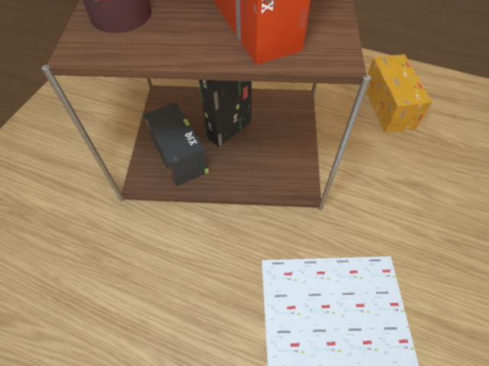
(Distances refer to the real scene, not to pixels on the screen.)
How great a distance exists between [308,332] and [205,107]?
400mm

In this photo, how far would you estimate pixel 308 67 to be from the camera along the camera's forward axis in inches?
15.92

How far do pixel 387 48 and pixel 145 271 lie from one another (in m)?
2.19

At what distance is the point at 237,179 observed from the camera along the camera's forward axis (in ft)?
2.19

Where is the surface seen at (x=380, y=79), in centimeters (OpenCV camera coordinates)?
(26.8, -20.4, 72.1)

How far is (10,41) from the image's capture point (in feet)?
7.59

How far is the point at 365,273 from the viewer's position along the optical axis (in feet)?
1.91

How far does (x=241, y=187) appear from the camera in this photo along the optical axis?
65.6 centimetres

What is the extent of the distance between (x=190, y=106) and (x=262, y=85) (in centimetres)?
16.9

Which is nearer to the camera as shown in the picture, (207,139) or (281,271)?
(281,271)

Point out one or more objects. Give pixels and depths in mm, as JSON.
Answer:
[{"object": "box", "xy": [225, 108], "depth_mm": 641}]

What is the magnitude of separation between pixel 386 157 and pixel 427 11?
2.28m

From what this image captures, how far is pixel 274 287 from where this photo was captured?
57.1cm

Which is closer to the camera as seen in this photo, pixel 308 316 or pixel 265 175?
pixel 308 316

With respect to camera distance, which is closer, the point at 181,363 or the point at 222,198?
the point at 181,363

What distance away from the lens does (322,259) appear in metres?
0.59

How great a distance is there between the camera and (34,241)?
61.5cm

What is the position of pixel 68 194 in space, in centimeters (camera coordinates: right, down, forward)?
(-31.9, 2.0, 66.4)
